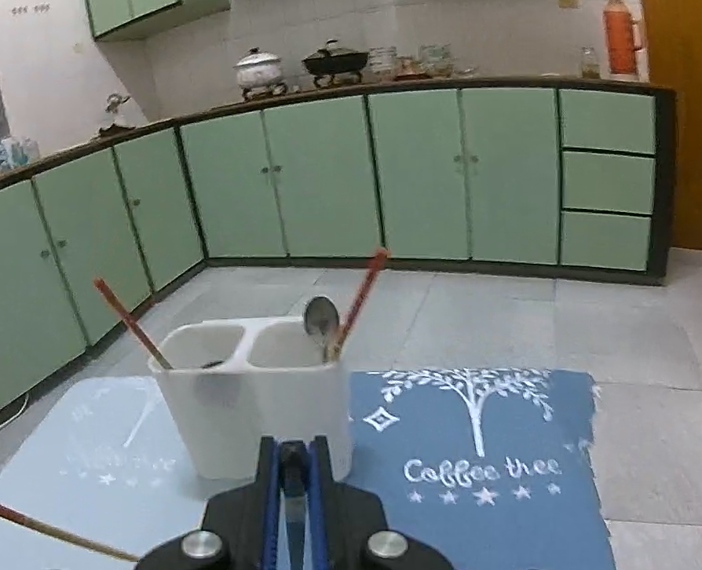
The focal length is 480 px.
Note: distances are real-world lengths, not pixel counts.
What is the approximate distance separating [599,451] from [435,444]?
2.713 feet

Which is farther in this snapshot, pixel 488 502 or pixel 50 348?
pixel 50 348

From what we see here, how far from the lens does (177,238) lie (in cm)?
216.9

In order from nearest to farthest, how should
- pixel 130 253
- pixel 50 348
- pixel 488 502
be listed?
pixel 488 502 < pixel 50 348 < pixel 130 253

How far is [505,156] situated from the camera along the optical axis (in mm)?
1696

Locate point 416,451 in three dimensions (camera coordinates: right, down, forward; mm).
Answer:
(59, 142, 397)

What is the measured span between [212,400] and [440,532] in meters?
0.198

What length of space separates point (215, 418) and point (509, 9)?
2.229m

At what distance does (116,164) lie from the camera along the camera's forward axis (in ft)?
5.807

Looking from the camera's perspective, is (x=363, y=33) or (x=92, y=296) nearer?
(x=92, y=296)

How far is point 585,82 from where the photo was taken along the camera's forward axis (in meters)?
1.466

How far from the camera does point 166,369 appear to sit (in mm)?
334

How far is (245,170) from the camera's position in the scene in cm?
209.8

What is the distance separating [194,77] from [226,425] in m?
2.680

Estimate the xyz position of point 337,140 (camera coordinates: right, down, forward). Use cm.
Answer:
(-4.6, -58.6, 189.8)

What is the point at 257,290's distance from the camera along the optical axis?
80.50 inches

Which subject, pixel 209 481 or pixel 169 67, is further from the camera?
pixel 169 67

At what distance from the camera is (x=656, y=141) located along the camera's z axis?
1.447 metres

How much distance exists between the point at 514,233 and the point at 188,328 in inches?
64.67

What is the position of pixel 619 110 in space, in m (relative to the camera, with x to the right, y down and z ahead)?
(0.975, -0.643, 1.460)

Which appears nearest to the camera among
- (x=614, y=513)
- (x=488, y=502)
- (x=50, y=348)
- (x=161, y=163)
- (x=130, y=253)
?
(x=488, y=502)

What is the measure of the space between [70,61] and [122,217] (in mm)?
1069

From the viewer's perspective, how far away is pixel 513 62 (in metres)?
1.980
